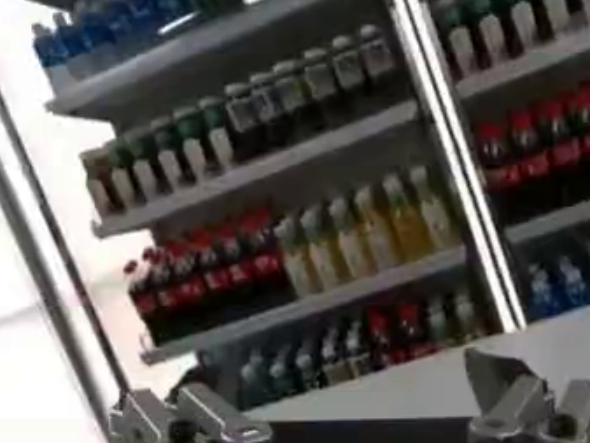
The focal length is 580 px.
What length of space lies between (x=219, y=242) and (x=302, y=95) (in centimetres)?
42.5

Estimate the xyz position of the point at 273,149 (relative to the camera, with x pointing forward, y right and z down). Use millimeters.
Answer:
(1480, -50, -179)

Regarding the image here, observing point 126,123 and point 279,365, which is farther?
point 126,123

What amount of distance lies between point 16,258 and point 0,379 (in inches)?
21.46

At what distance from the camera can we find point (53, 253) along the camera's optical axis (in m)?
2.32

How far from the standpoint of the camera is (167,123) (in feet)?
5.00

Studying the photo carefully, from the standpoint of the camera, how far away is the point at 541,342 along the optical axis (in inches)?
22.12

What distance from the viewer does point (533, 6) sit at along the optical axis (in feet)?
4.26

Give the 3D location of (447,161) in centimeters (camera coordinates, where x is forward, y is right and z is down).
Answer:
(121.7, 32.4, -12.6)

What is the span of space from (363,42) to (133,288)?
854 mm

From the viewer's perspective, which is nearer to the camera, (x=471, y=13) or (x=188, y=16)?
(x=471, y=13)

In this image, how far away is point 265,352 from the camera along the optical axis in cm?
159.8

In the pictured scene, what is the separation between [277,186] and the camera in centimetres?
173.2

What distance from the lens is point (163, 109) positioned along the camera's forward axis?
1777 mm

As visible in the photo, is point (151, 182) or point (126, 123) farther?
point (126, 123)

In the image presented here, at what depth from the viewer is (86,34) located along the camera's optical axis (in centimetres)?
156.0

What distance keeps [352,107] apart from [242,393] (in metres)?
0.78

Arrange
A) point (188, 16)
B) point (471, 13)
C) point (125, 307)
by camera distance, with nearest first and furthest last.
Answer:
point (471, 13) < point (188, 16) < point (125, 307)

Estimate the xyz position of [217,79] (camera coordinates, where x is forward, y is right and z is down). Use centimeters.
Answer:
(173.5, -22.1, -41.2)

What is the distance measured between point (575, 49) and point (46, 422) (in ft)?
7.90

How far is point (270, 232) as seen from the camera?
58.16 inches

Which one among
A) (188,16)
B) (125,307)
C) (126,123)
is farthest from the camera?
(125,307)

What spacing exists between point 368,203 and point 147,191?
575 millimetres
